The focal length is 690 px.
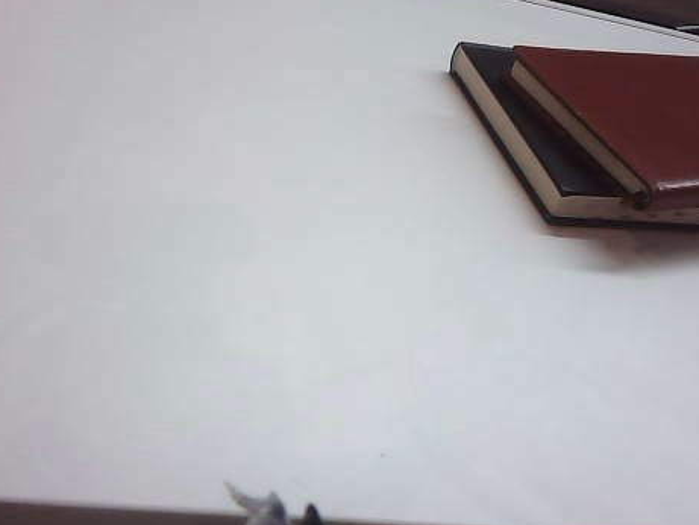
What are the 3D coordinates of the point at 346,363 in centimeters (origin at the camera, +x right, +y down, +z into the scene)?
(-0.1, 4.0, 27.5)

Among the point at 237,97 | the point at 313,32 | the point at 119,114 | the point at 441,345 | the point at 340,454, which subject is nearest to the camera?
the point at 340,454

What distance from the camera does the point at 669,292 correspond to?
36.3cm

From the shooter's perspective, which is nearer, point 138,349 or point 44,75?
point 138,349

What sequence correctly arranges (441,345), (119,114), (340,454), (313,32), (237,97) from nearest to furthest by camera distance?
(340,454), (441,345), (119,114), (237,97), (313,32)

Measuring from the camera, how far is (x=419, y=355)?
0.941 ft

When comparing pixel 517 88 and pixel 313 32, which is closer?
pixel 517 88

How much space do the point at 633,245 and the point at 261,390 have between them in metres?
0.241

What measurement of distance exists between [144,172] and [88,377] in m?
0.125

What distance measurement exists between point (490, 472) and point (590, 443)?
0.049 metres

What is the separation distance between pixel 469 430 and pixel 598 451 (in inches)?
2.09

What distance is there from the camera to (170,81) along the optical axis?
40.3cm

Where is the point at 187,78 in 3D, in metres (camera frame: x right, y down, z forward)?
(-0.097, -0.110, 0.411)

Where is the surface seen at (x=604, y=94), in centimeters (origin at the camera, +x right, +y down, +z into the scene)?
(15.7, -10.3, 42.2)

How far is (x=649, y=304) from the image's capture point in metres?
0.350

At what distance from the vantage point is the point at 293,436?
244 mm

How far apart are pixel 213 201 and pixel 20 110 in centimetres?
11.1

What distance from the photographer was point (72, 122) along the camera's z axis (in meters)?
0.351

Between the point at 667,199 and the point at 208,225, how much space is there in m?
0.235

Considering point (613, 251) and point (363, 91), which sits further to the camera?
point (363, 91)

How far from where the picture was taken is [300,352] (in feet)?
0.897

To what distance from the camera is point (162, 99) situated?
38.7 cm

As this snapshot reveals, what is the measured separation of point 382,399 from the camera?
0.265 m
